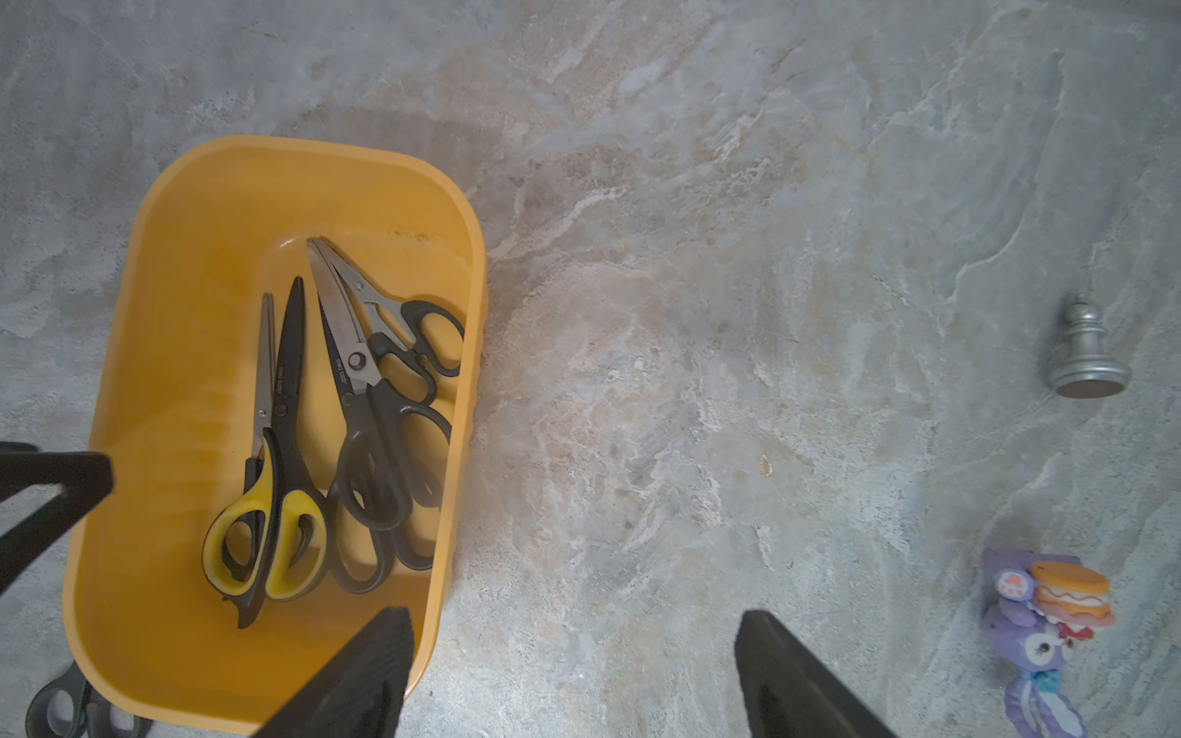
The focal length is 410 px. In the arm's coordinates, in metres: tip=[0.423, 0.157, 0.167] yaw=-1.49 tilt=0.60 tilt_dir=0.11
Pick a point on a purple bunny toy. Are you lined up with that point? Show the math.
Purple bunny toy: pixel (1035, 639)
Where the gripper would land if lowered straight down: (579, 520)
Offset right in the picture ≈ 0.234 m
Offset up in the picture ≈ -0.048 m
Picture right, in the arm's axes = (cos(yaw), sin(yaw)) = (cos(-1.49), sin(-1.49)) = (0.081, -0.997)
Picture up, in the arm's axes = (-sin(yaw), cos(yaw)) = (0.997, 0.081)
Move = offset right × picture right + offset up × picture up = 0.234 × (0.081, -0.997) + (-0.048) × (0.997, 0.081) = (-0.029, -0.237) m
Target = tip + move = (0.423, 0.157) + (-0.029, -0.237) = (0.394, -0.080) m
Length of the move = √((-0.029)² + (-0.237)²) = 0.239 m
Lined up (within 0.02 m)? 0.239 ≥ 0.02, so no
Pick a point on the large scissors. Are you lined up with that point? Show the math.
Large scissors: pixel (280, 511)
Where the gripper would land if lowered straight down: (579, 520)
Offset right in the picture ≈ -0.172 m
Offset up in the picture ≈ 0.005 m
Picture right, in the arm's axes = (cos(yaw), sin(yaw)) = (cos(-1.49), sin(-1.49)) = (0.081, -0.997)
Picture up, in the arm's axes = (-sin(yaw), cos(yaw)) = (0.997, 0.081)
Move = offset right × picture right + offset up × picture up = -0.172 × (0.081, -0.997) + 0.005 × (0.997, 0.081) = (-0.009, 0.172) m
Target = tip + move = (0.423, 0.157) + (-0.009, 0.172) = (0.414, 0.329) m
Length of the move = √((-0.009)² + 0.172²) = 0.172 m
Lined up (within 0.02 m)? 0.172 ≥ 0.02, so no
